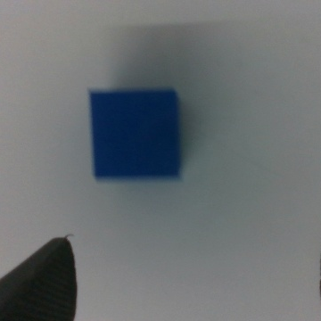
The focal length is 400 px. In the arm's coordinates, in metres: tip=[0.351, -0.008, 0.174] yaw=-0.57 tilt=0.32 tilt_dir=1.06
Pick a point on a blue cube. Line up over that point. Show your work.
Blue cube: pixel (136, 134)
Spot straight below the gripper: (198, 188)
Gap right in the picture ≈ -0.033 m
Gap up in the picture ≈ 0.039 m
Picture right, in the arm's axes = (cos(yaw), sin(yaw)) = (cos(-0.57), sin(-0.57)) = (0.842, -0.540)
Picture up, in the arm's axes = (-sin(yaw), cos(yaw)) = (0.540, 0.842)
Move = gap right × picture right + gap up × picture up = -0.033 × (0.842, -0.540) + 0.039 × (0.540, 0.842) = (-0.007, 0.051) m
New position = tip + move = (0.351, -0.008) + (-0.007, 0.051) = (0.344, 0.043) m
Length of the move = √((-0.007)² + 0.051²) = 0.051 m
Lined up already (within 0.02 m)? 0.051 ≥ 0.02, so no
